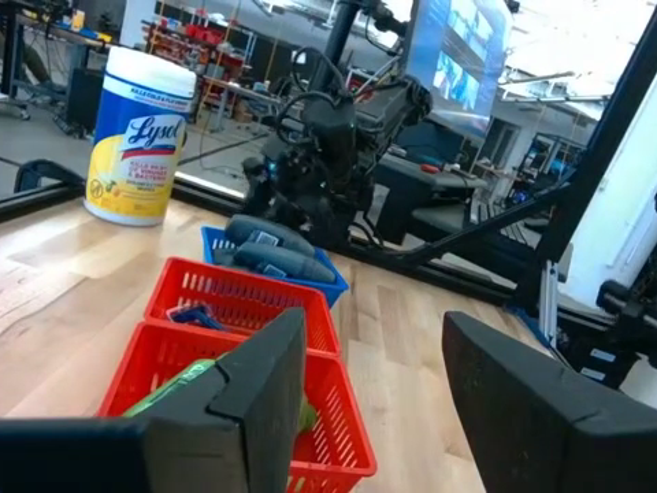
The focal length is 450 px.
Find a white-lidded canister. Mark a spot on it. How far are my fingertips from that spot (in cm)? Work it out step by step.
Where the fingertips would meet: at (376, 328), depth ≈ 11.0 cm
White-lidded canister: at (141, 134), depth ≈ 58.0 cm
Ahead = object depth - fingertip depth = 58.0 - 11.0 = 47.0 cm
Right of the fingertips ≈ -26.4 cm
Down from the fingertips ≈ -17.2 cm
Total distance = sqrt(ahead^2 + right^2 + down^2) = sqrt(47.0^2 + (-26.4)^2 + (-17.2)^2) = 56.6 cm
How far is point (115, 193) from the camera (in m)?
0.613
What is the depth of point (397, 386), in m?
0.505
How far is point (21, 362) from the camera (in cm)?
36.7
